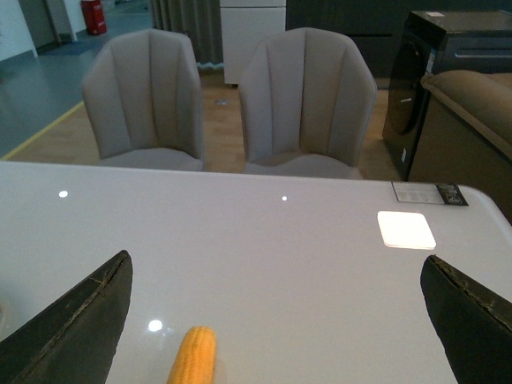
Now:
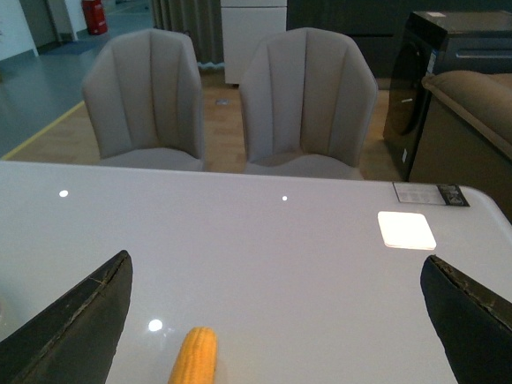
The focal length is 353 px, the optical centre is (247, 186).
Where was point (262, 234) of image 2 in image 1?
[262, 234]
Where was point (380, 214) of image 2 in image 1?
[379, 213]
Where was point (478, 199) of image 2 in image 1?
[477, 199]
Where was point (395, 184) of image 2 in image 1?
[393, 184]
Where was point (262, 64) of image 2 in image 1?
[261, 64]
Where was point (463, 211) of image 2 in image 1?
[461, 210]
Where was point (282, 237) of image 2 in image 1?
[281, 237]
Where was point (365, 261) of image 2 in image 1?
[364, 261]
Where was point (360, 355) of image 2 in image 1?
[359, 354]
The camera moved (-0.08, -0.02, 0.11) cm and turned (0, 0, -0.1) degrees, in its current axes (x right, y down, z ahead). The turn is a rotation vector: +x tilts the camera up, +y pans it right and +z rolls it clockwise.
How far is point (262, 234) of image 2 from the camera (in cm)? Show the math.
Match in image 1: (262, 234)
Lens distortion: small
With the camera's turn undone = (262, 234) rotated by (0, 0, 0.1) degrees = (262, 234)
Parallax in x = 262 - 262 = 0 px, too small to triangulate
Depth: about 65.4 cm
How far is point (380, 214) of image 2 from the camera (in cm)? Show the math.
Match in image 1: (379, 213)
Lens distortion: small
With the camera's turn undone = (379, 213) rotated by (0, 0, 0.1) degrees = (379, 213)
Parallax in x = 379 - 380 = -1 px, too small to triangulate
Depth: about 69.7 cm
